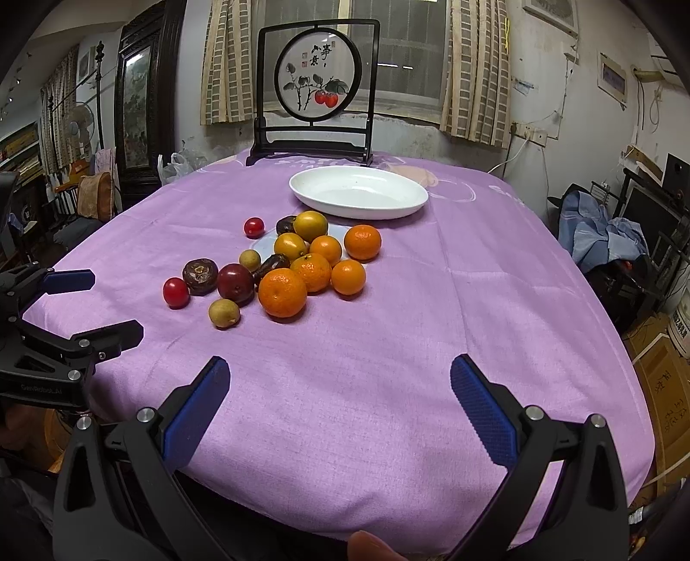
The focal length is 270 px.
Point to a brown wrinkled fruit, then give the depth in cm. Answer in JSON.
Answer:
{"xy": [199, 271], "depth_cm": 25.6}

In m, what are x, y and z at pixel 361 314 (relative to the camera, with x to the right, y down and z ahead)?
(0.018, 0.031, 0.250)

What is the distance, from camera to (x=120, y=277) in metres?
0.269

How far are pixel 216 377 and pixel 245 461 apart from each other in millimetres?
82

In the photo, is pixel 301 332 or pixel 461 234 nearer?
pixel 301 332

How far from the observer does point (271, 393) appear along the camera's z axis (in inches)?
6.70

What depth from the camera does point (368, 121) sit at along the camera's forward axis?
617 mm

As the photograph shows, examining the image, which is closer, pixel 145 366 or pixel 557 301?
pixel 145 366

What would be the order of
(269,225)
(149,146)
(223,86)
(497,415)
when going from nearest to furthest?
(497,415), (269,225), (223,86), (149,146)

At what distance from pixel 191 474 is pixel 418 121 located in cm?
142.6

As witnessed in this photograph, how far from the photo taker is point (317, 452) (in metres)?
0.137

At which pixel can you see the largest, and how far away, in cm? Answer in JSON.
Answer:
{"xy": [283, 292], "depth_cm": 22.4}

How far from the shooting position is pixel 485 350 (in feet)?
0.690

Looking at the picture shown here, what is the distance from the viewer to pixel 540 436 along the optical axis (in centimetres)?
4.9

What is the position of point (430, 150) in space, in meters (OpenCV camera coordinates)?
(0.446, -0.665, 1.172)

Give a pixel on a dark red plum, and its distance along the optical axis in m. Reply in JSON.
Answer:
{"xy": [235, 282], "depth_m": 0.236}

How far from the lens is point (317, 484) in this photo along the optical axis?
0.395 feet

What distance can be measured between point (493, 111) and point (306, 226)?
1125mm

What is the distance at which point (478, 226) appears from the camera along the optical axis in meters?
0.420

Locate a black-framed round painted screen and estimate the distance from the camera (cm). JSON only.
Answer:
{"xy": [317, 84], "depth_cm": 58.5}

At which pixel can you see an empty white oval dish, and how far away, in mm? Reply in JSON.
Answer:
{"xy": [359, 192], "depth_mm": 509}

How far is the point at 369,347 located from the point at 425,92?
1.362 metres
